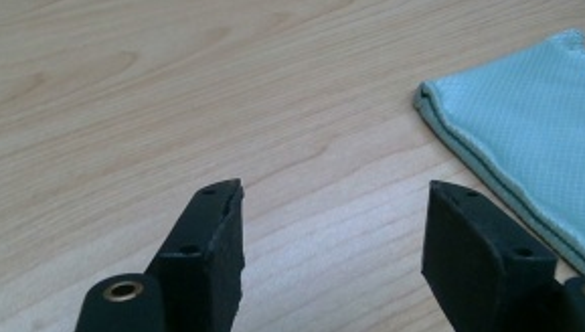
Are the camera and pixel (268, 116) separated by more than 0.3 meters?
no
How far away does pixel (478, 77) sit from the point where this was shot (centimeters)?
~23.0 centimeters
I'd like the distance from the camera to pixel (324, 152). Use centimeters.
~18.7 centimeters
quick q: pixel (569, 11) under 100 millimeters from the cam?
no
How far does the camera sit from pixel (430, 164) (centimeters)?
~18.8 centimeters
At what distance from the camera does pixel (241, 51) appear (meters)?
~0.226 meters
